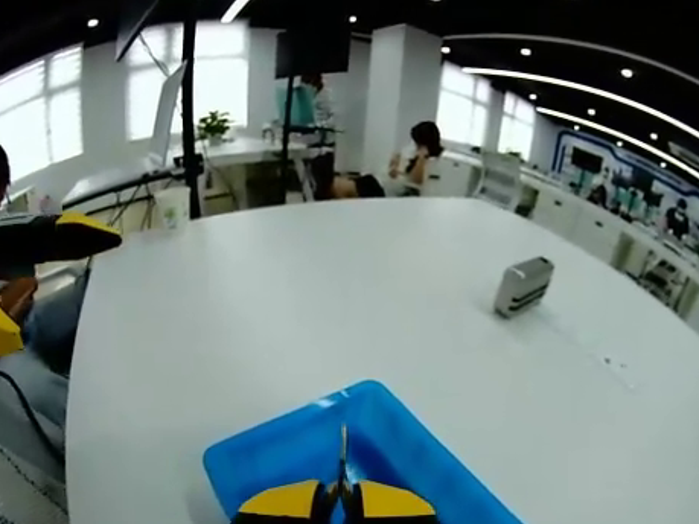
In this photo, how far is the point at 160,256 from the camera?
1.510ft

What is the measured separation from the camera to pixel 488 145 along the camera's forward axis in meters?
5.760

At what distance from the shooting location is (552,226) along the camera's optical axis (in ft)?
7.356

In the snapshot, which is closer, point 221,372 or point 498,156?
point 221,372

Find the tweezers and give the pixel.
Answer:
(343, 454)

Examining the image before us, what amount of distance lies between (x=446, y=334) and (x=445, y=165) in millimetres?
3120

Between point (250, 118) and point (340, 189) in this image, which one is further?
point (250, 118)

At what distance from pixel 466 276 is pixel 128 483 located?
1.630 feet

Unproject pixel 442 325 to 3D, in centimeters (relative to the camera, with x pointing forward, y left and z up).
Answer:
(35.7, -10.8, -7.0)

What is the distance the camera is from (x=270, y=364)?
273mm

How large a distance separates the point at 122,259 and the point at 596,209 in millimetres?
2861

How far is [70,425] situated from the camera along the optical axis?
168 mm

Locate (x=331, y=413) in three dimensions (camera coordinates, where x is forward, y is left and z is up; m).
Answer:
(0.181, 0.011, -0.092)

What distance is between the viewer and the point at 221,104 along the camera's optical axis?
351.2 centimetres

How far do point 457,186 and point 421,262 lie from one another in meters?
2.808

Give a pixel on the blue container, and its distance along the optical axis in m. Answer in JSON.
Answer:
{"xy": [453, 503], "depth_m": 0.139}

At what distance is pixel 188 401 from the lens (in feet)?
0.725

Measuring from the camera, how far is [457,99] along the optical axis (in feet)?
16.285

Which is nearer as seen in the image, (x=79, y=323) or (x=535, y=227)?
(x=79, y=323)
